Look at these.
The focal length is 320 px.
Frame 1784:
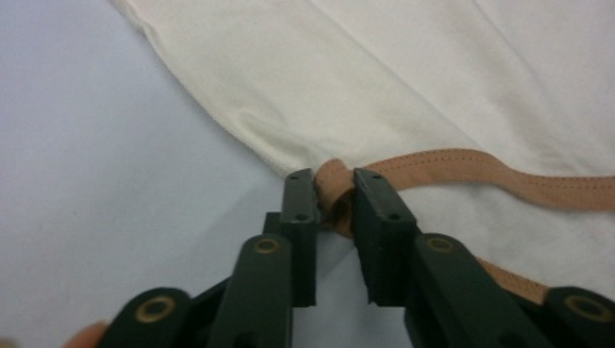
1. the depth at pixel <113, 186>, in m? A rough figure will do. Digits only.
0.11
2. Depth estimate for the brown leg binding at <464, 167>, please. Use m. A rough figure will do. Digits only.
0.11
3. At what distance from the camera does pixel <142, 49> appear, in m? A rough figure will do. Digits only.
0.12
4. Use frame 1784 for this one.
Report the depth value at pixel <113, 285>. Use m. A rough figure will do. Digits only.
0.10
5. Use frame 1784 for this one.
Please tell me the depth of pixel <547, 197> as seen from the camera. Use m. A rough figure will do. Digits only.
0.10
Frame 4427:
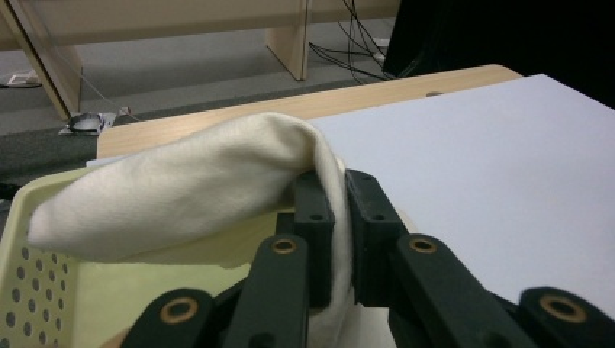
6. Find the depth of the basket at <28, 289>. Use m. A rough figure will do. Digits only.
0.20
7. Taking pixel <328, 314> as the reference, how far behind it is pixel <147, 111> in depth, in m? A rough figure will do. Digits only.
1.53
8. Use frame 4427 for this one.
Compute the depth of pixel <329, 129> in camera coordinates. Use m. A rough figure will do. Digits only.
0.44
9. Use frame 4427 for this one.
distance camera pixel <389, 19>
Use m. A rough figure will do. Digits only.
2.40
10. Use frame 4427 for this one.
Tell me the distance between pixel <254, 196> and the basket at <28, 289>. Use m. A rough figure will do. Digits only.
0.19
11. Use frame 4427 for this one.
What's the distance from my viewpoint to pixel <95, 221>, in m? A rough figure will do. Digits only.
0.10
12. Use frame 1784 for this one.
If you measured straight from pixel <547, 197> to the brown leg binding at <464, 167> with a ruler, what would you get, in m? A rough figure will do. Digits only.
0.03
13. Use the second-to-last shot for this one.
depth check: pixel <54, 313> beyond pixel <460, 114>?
no
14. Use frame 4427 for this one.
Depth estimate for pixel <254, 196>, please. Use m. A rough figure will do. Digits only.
0.12
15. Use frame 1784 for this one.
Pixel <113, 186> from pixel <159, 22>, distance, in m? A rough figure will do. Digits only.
0.07
